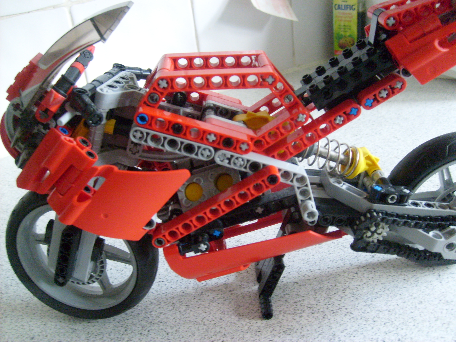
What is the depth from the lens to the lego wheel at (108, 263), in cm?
28.0
